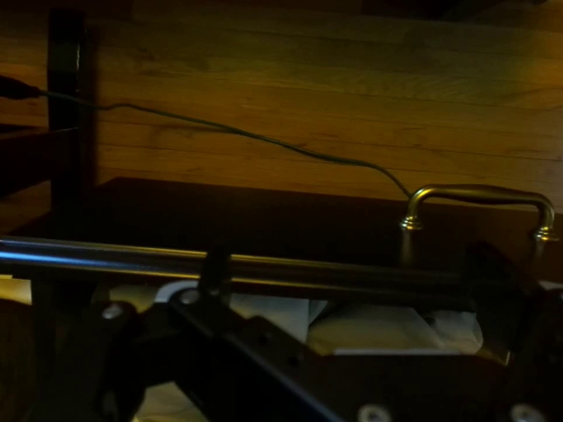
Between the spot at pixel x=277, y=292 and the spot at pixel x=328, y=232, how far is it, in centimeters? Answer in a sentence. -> The spot at pixel x=328, y=232 and the spot at pixel x=277, y=292 are 7.0 centimeters apart.
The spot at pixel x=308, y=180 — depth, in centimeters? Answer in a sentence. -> The spot at pixel x=308, y=180 lies at roughly 121.8 centimeters from the camera.
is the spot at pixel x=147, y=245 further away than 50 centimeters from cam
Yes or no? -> No
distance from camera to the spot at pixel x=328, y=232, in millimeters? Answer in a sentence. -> Measured from the camera, the spot at pixel x=328, y=232 is 276 millimeters away.
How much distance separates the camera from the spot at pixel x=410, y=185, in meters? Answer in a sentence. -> From the viewpoint of this photo, the spot at pixel x=410, y=185 is 1.234 meters away.
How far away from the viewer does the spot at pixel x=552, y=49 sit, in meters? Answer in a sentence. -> The camera is separated from the spot at pixel x=552, y=49 by 1.158 meters.
